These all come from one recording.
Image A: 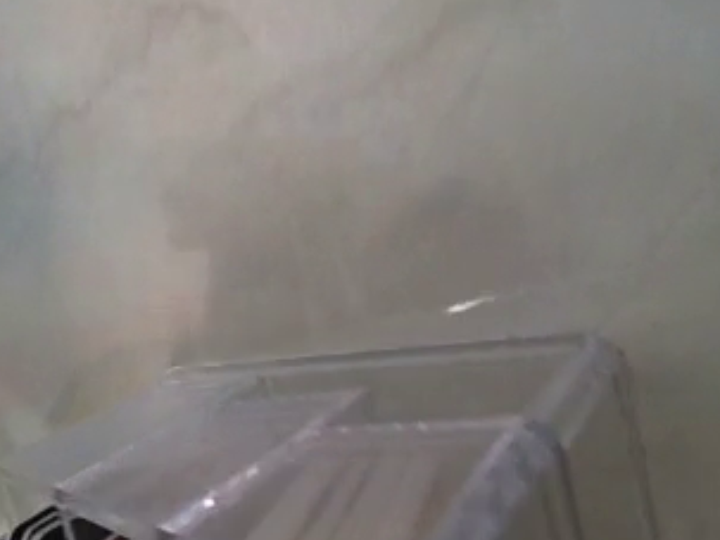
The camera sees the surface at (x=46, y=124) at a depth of 19 centimeters.
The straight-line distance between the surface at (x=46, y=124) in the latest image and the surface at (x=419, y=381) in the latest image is 10 centimeters.
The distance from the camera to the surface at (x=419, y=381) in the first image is 14 centimeters.
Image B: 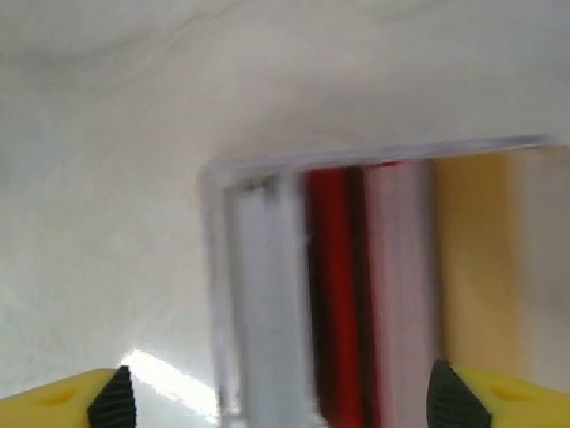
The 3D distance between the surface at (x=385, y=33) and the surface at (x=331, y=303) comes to 11 centimeters.
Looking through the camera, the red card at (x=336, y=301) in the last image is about 15 centimeters away.
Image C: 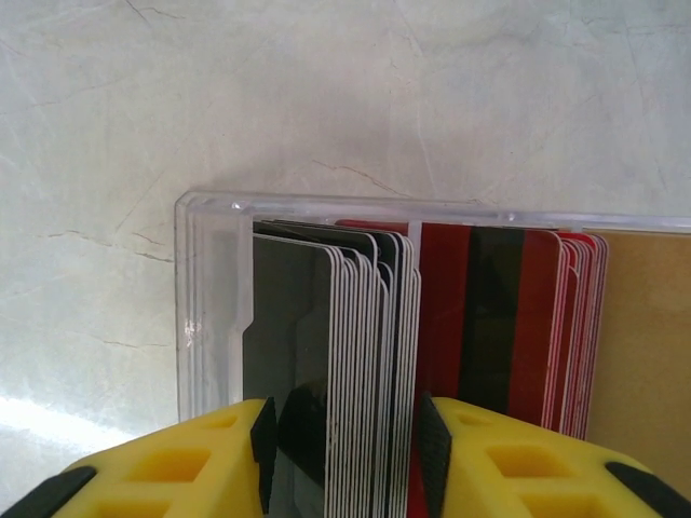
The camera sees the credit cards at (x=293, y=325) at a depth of 8 centimeters.
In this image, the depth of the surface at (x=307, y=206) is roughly 13 centimeters.
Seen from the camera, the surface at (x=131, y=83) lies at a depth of 11 centimeters.
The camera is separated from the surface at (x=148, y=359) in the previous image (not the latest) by 23 centimeters.
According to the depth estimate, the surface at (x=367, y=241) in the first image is 14 centimeters from the camera.
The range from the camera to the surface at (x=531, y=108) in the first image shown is 11 centimeters.
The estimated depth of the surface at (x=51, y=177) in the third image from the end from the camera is 19 centimeters.
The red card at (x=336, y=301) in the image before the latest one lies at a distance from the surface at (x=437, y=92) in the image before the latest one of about 9 centimeters.
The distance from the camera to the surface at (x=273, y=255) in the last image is 9 centimeters.
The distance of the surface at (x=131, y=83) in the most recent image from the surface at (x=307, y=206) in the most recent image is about 6 centimeters.
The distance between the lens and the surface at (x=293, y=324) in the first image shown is 15 centimeters.
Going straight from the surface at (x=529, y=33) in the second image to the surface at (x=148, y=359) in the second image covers 20 centimeters.
